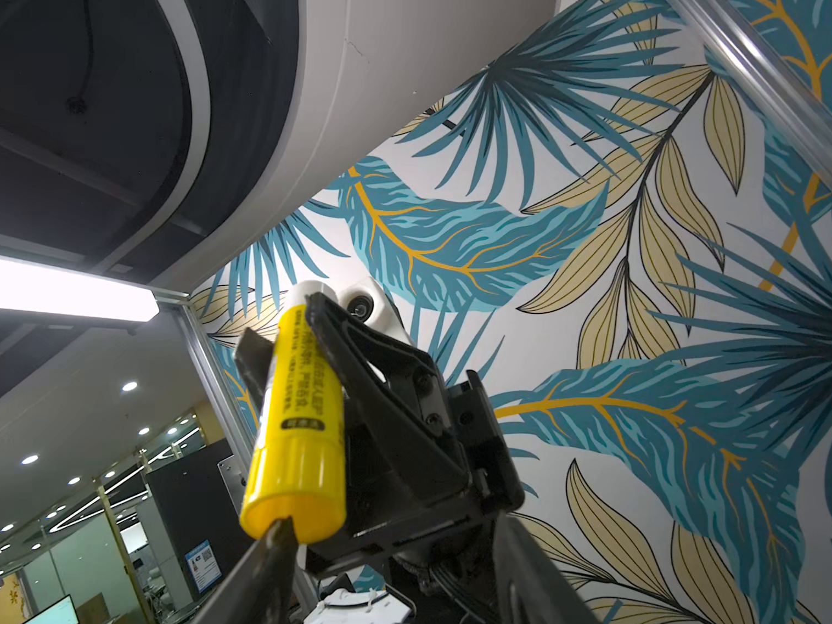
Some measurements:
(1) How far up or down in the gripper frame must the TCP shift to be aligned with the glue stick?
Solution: 0.8 inches up
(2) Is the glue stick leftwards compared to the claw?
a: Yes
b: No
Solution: a
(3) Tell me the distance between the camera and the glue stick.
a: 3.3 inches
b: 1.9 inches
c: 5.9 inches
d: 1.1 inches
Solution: a
